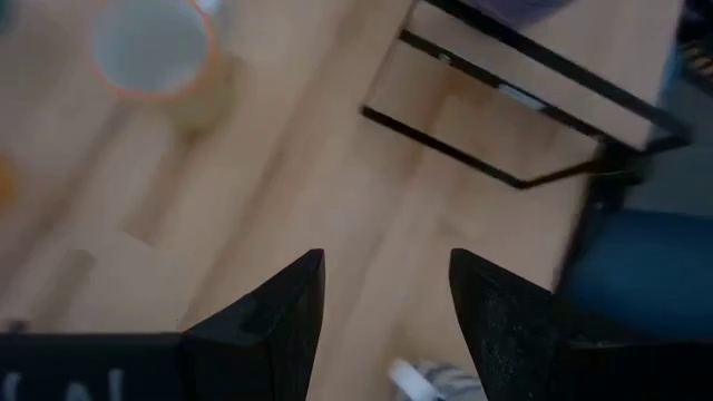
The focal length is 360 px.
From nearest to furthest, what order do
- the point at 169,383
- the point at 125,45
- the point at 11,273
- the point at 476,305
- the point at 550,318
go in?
1. the point at 169,383
2. the point at 550,318
3. the point at 476,305
4. the point at 125,45
5. the point at 11,273

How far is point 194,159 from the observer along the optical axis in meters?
0.348

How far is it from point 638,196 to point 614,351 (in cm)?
46.8

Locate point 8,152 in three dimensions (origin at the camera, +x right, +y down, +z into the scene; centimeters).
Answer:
(-31.3, -4.7, 31.8)

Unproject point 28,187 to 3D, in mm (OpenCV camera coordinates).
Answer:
(-295, -15, 318)

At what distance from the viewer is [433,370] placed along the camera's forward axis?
361mm

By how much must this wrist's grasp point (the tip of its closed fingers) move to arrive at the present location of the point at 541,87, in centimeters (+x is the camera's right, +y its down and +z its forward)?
(11.7, -10.1, 14.0)

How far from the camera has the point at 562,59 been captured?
219 millimetres

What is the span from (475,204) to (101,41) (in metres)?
0.360

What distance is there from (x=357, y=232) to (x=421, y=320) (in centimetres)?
11.4

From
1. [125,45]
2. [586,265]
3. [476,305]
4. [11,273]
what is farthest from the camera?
[586,265]

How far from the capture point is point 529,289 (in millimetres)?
77

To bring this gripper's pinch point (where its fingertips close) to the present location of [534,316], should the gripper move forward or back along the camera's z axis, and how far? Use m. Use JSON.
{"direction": "back", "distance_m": 0.045}

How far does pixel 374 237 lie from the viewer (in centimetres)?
37.4

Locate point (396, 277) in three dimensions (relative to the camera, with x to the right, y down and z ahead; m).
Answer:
(0.038, 0.076, 0.374)

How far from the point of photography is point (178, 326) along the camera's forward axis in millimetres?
331

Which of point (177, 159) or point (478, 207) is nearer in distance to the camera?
point (177, 159)

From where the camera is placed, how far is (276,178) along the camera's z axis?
0.361 m

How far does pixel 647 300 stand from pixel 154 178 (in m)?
0.544

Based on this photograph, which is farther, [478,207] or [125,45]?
[478,207]

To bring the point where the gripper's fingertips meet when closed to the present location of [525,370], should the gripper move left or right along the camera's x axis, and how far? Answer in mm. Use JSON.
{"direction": "right", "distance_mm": 21}

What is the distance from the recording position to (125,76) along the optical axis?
24.8cm

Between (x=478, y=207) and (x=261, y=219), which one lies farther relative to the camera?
(x=478, y=207)

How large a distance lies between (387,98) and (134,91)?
0.783 feet

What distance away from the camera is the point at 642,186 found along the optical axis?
1.348ft

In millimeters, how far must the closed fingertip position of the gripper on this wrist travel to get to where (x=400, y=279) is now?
273

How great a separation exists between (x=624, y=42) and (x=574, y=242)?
21.9 cm
